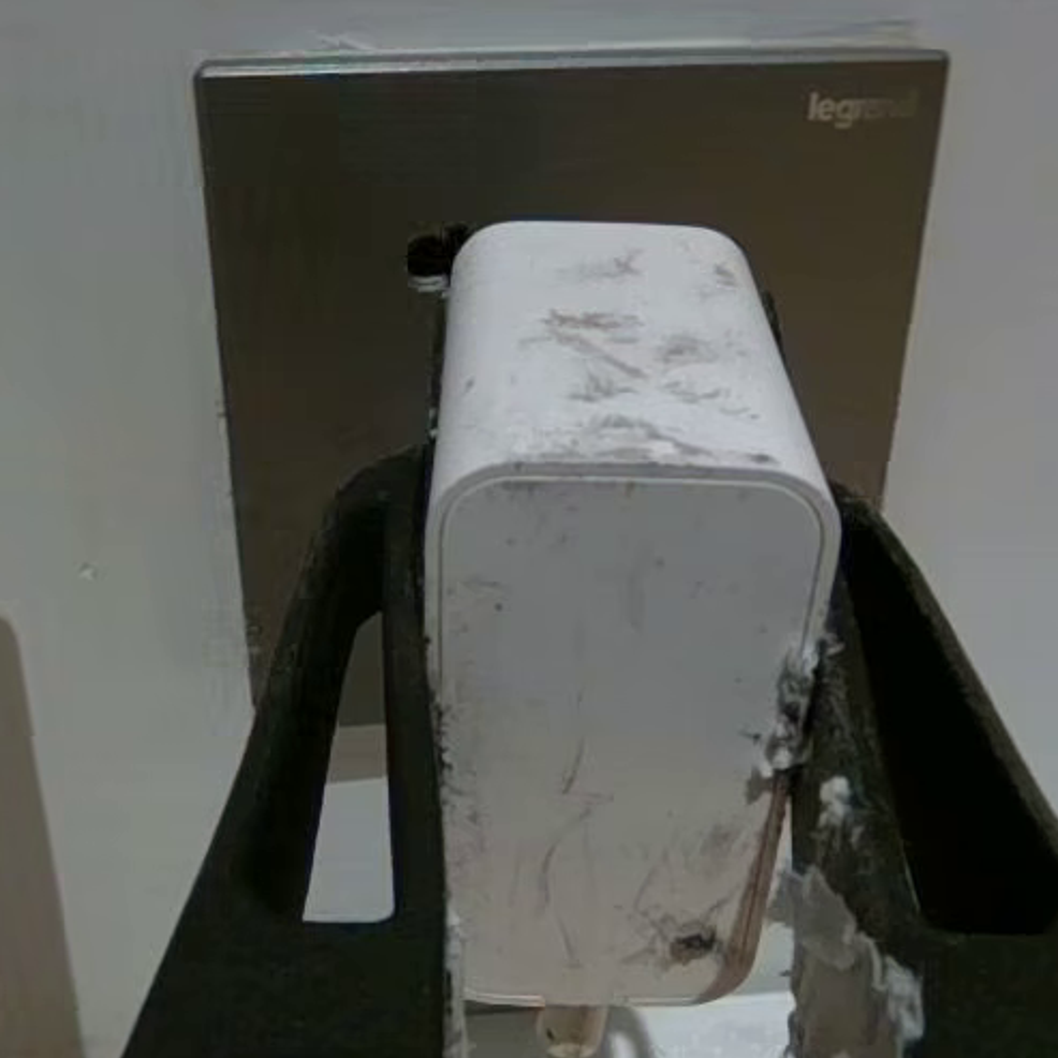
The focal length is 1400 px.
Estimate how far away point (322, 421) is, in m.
0.167
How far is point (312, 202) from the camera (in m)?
0.154
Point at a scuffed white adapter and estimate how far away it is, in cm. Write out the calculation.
Position in the image: (634, 518)
Edges: (430, 610), (822, 620)
Span in pixels = √((822 − 430)² + (620 − 610)²) = 392 px
Real span ≈ 2.9 cm
Distance = focal length × real span ÷ span in pixels = 1400 × 2.9 ÷ 392 = 10.4 cm
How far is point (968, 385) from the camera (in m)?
0.184
